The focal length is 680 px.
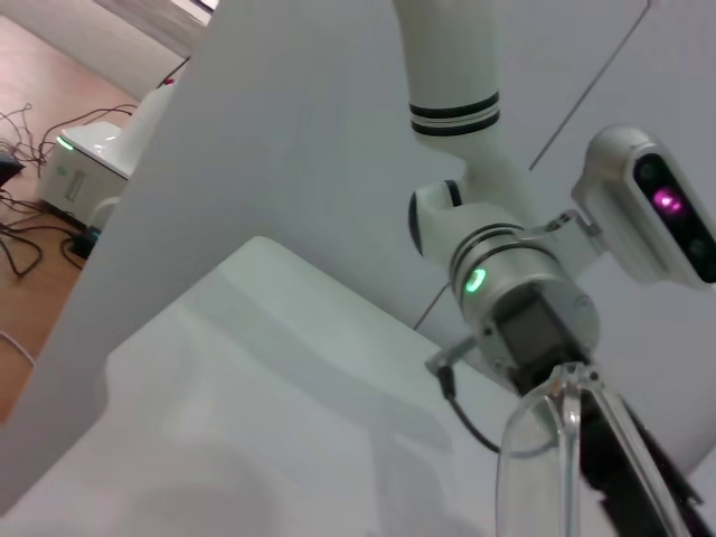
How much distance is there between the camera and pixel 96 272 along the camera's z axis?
2.877ft

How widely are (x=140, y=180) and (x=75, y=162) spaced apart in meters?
1.358

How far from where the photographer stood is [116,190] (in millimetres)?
2046

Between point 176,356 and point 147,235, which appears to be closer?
point 176,356

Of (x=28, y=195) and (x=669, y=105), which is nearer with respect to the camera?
(x=669, y=105)

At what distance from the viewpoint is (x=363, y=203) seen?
795mm

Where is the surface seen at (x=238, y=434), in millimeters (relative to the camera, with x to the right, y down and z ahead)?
(-85, 109, 454)

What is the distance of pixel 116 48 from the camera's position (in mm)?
3679

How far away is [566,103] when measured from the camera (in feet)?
2.409

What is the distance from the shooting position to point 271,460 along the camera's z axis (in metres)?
0.450

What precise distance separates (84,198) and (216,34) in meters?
1.479

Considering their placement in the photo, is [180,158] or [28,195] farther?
[28,195]

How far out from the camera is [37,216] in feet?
6.734

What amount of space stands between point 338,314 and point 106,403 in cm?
34.4

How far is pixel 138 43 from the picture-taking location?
12.777 feet

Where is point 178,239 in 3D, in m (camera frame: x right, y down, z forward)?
(-0.232, -0.038, 0.842)

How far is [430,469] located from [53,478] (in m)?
0.308

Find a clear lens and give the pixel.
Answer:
(540,445)
